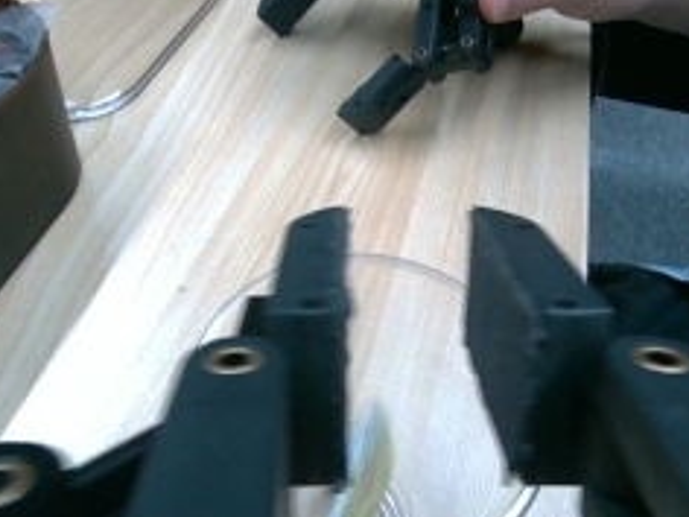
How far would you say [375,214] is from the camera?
285 mm

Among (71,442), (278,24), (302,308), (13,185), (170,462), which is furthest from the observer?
(278,24)

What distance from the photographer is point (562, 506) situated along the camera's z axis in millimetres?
206

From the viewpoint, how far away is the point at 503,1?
0.279 metres

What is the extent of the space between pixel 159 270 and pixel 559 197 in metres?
0.189

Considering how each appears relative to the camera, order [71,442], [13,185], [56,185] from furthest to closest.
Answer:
[56,185] → [13,185] → [71,442]

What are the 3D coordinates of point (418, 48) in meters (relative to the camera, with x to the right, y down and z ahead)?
(0.034, -0.095, 0.290)

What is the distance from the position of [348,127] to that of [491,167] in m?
0.074

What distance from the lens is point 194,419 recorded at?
6.7cm

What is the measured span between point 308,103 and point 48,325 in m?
0.169

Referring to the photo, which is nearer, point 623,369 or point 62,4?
point 623,369

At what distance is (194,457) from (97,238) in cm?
21.7

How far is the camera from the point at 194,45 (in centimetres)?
35.3

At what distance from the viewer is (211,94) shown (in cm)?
32.7

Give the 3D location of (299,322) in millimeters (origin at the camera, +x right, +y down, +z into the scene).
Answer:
(-6, 8, 83)

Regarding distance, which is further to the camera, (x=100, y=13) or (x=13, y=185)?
(x=100, y=13)

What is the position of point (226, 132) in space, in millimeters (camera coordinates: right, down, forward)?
(-57, -60, 309)

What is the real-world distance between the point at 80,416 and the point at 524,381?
0.565 ft

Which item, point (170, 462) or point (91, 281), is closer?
point (170, 462)

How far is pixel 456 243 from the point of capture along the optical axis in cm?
27.9

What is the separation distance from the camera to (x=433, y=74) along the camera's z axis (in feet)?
0.968

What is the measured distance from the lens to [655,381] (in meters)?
0.070

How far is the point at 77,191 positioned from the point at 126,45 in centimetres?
11.1
